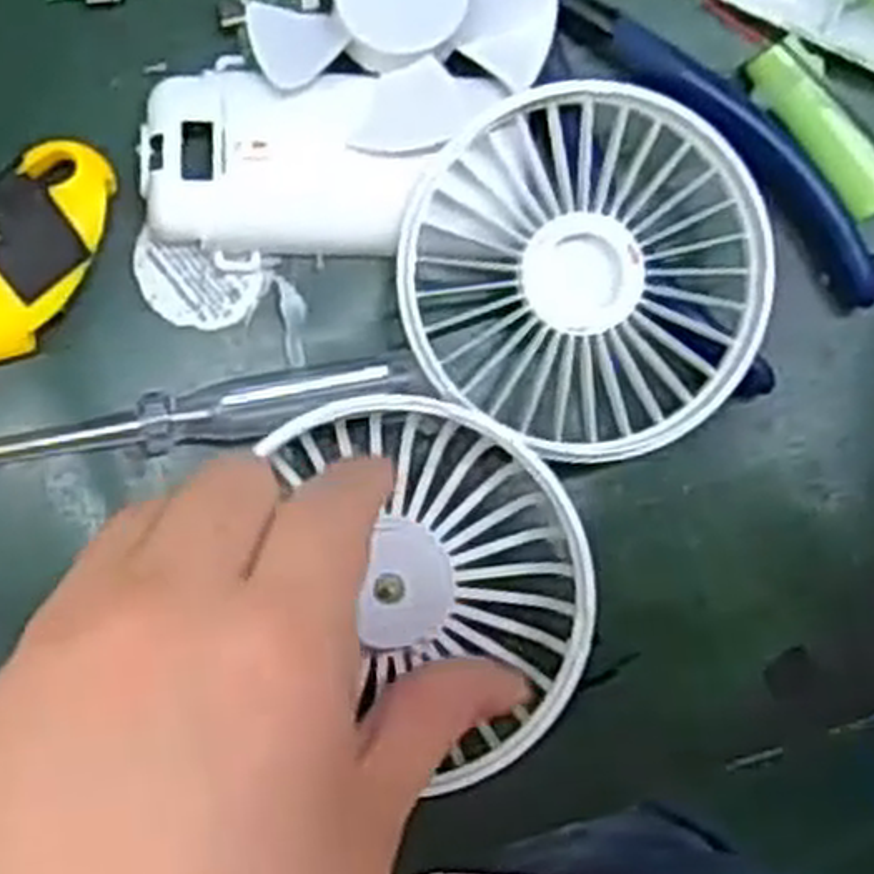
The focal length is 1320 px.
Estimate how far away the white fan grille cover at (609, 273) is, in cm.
32.2
